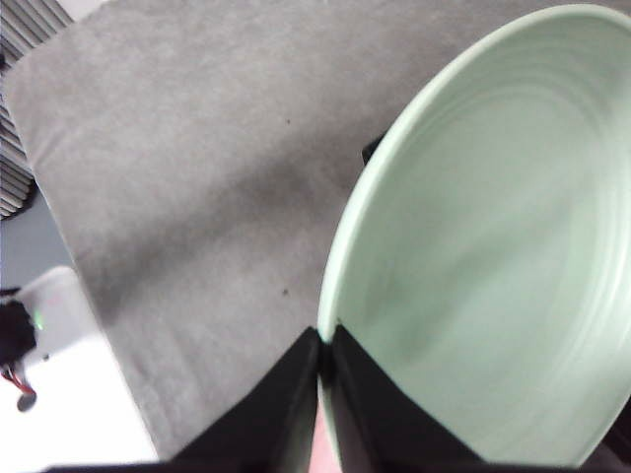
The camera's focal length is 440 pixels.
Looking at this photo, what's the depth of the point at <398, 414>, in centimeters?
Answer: 7.8 centimeters.
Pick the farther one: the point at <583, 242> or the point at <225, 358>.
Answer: The point at <225, 358>.
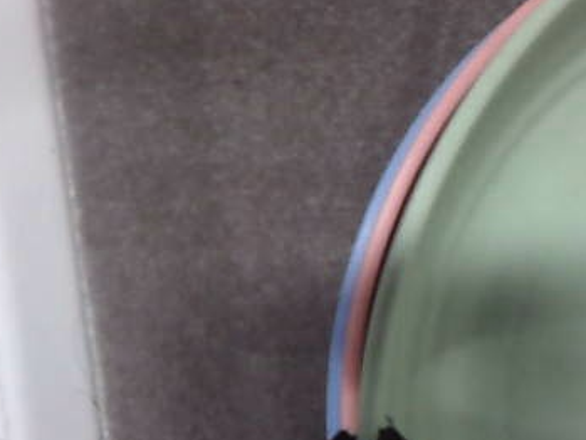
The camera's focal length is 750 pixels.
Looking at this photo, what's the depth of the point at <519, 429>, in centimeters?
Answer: 15.1 centimeters.
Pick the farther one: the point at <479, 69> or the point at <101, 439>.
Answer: The point at <101, 439>.
